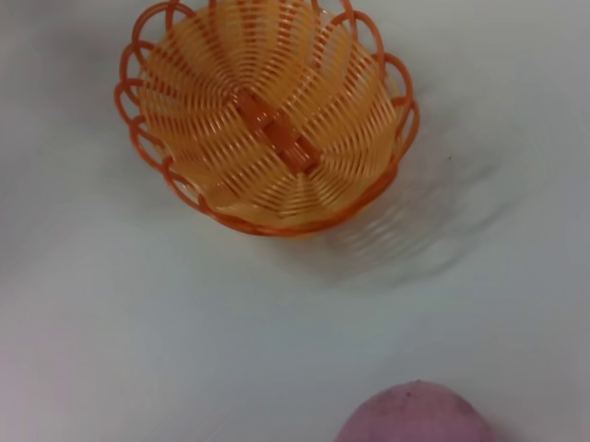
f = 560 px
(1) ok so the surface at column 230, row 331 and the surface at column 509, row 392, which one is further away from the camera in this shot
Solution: The surface at column 230, row 331
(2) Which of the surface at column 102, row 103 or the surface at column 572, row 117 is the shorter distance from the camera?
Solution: The surface at column 572, row 117
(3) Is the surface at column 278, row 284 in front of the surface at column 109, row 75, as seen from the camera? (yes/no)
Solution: Yes
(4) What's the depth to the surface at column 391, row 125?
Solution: 10.8 in
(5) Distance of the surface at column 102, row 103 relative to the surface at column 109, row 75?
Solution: 0.9 in
